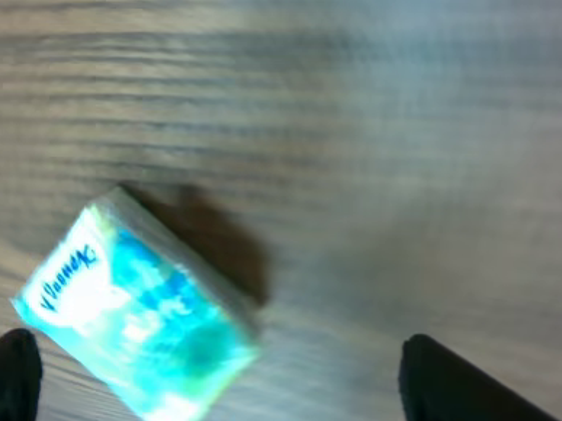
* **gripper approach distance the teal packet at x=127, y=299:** 5 centimeters
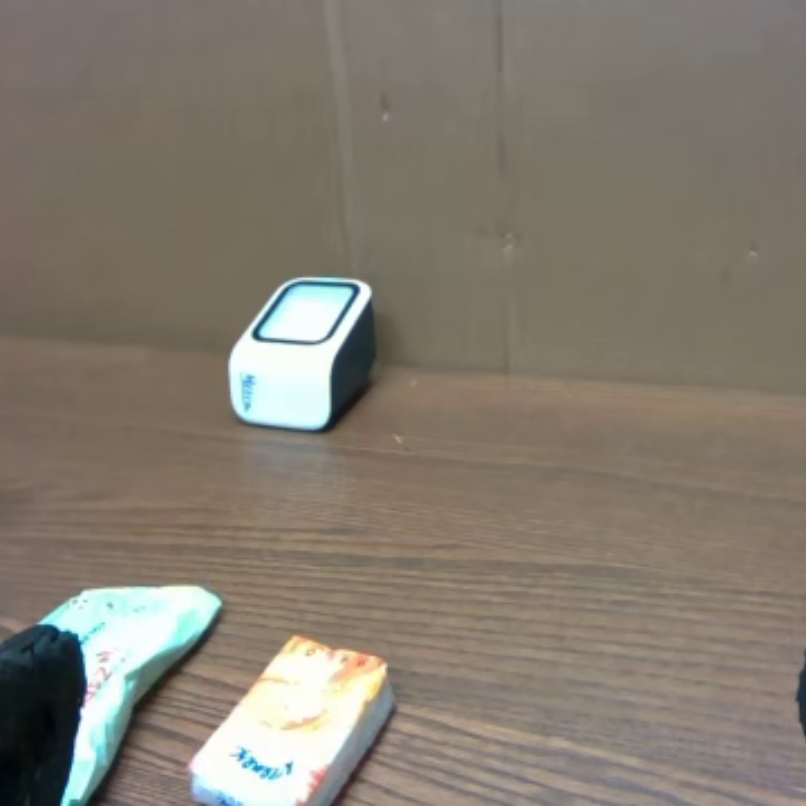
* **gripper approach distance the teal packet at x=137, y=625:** 19 centimeters
